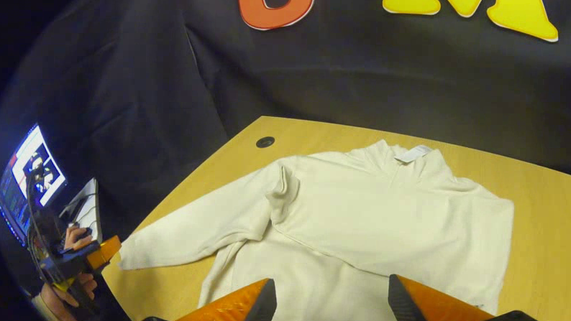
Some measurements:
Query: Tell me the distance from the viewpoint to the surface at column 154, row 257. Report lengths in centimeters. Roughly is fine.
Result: Roughly 40 centimeters.
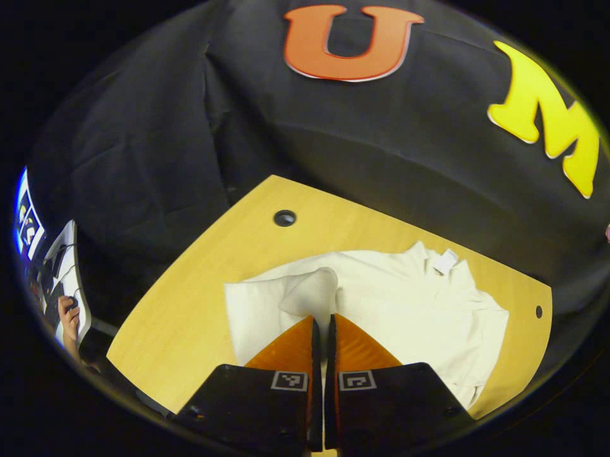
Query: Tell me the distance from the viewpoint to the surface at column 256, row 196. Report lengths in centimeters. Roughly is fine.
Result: Roughly 54 centimeters.
